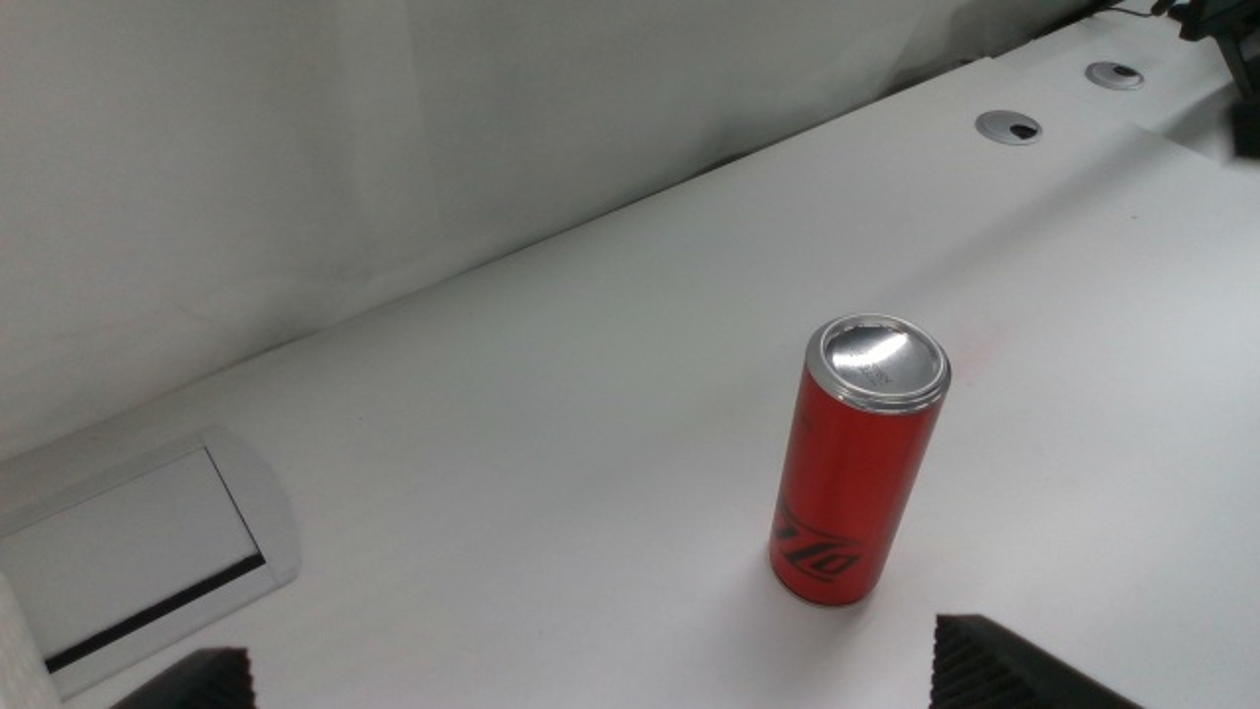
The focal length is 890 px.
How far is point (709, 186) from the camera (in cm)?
61.2
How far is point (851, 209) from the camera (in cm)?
59.4
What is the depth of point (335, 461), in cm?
48.4
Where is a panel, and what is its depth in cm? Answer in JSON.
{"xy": [138, 542], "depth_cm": 44.8}
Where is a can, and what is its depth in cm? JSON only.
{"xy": [861, 463], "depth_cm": 33.2}
